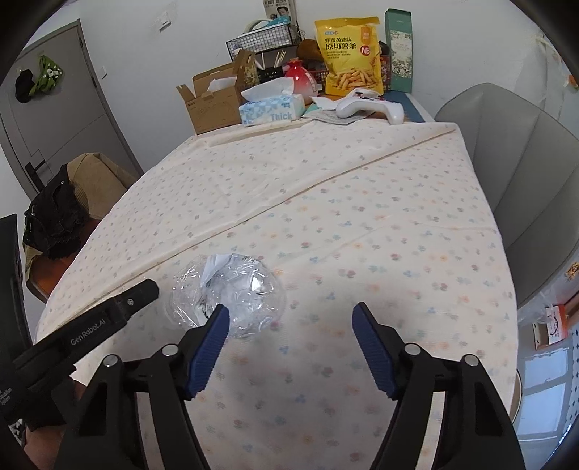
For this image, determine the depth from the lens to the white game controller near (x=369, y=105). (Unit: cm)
Maybe 38.0 centimetres.

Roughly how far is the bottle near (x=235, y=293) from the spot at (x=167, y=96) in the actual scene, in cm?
The distance is about 133.1 centimetres.

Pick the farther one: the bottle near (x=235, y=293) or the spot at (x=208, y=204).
The spot at (x=208, y=204) is further away.

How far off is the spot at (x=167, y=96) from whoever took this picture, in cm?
It's 89.9 centimetres away.

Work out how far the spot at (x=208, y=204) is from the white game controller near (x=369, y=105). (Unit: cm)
Somewhere around 38.2 centimetres.

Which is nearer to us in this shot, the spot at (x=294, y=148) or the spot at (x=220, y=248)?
The spot at (x=220, y=248), it seems.

